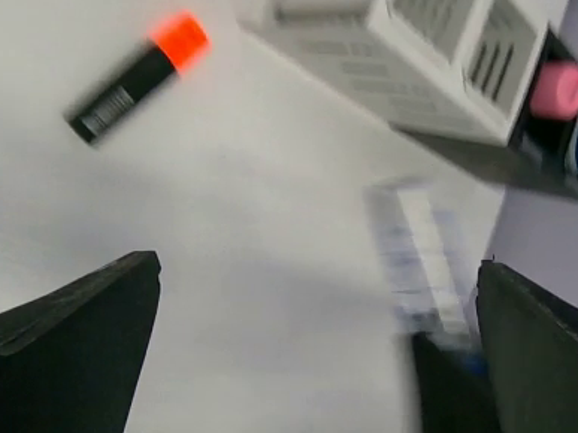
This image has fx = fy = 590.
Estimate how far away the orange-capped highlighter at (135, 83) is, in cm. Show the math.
True span ≈ 10.5 cm
Edges: (80, 137), (197, 24)
Span in the image = √((197 − 80)² + (137 − 24)²) = 163 px
Distance from the camera = focal length × true span / span in the image = 590 × 10.5 / 163 = 38.0 cm
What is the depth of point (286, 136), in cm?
47.5
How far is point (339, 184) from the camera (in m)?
0.529
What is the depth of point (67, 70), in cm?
34.8
